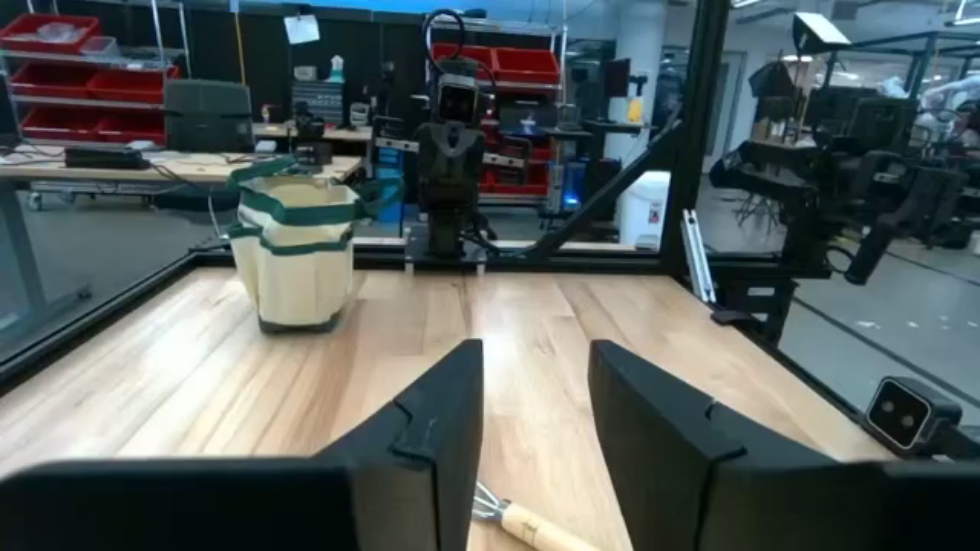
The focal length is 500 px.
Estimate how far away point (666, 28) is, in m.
4.638
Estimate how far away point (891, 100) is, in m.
0.658
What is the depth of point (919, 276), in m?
3.753
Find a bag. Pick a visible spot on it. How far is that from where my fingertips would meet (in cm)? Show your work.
Where the fingertips would meet: pixel (539, 366), depth: about 11.0 cm
Bag: pixel (291, 234), depth: about 47.8 cm
Forward = object depth - fingertip depth = 47.8 - 11.0 = 36.8 cm
Right of the fingertips: about -20.6 cm
Down from the fingertips: about -6.3 cm
Distance = sqrt(forward^2 + right^2 + down^2) = sqrt(36.8^2 + (-20.6)^2 + (-6.3)^2) = 42.6 cm
